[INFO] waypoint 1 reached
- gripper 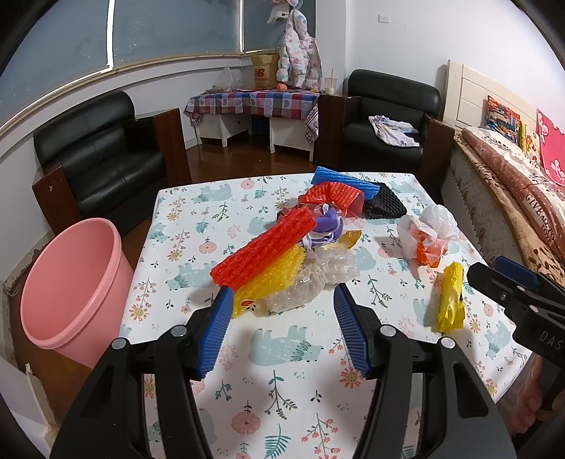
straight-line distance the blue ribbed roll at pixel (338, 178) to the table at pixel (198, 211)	21.2 centimetres
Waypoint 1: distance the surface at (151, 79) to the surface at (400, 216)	200.0 centimetres
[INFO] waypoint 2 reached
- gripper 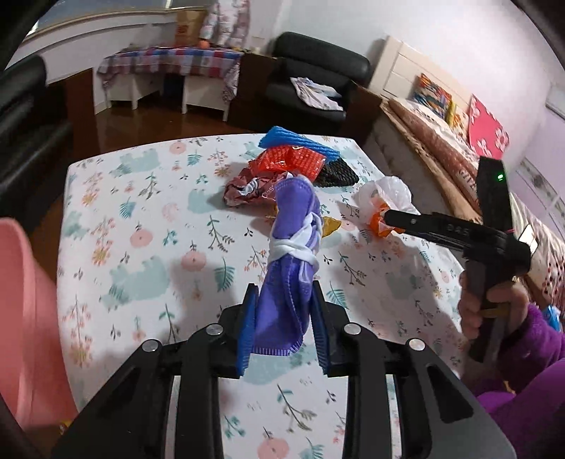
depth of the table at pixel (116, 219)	17.1 centimetres
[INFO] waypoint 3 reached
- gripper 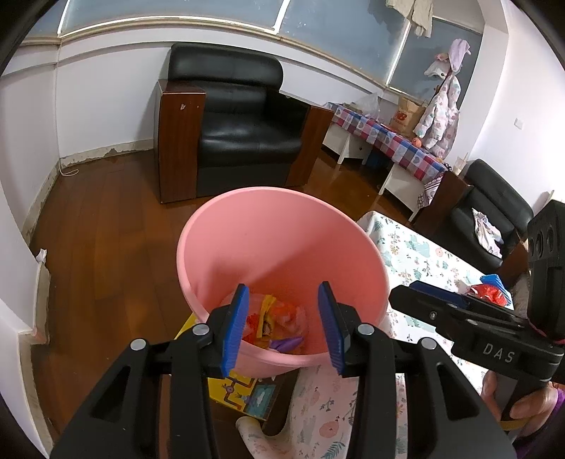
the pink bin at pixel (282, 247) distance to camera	34.3 centimetres
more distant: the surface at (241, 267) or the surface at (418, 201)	The surface at (418, 201)
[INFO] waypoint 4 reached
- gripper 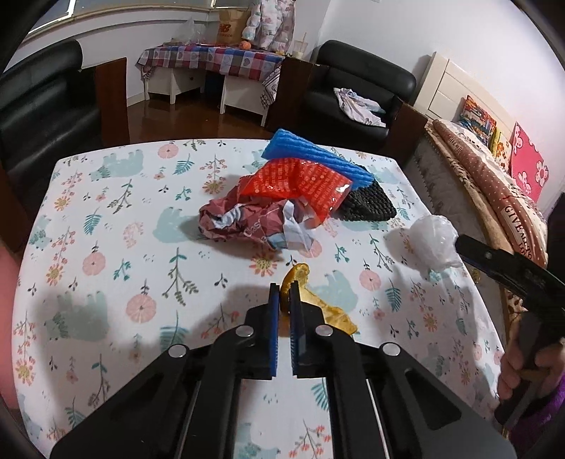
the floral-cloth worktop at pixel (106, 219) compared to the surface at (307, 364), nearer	The surface at (307, 364)
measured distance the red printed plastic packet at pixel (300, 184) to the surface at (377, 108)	146.5 centimetres
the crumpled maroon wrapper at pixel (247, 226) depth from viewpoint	13.9 centimetres
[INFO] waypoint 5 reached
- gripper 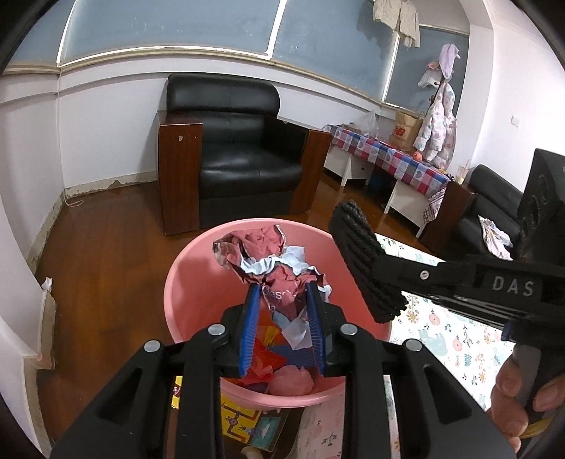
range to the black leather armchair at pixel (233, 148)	116.2 centimetres
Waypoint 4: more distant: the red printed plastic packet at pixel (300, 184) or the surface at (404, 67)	The surface at (404, 67)
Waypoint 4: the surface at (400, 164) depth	114.1 centimetres
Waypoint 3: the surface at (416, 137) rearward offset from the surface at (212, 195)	33.1 centimetres
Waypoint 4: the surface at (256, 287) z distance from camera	14.9 centimetres
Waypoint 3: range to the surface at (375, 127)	152.8 centimetres
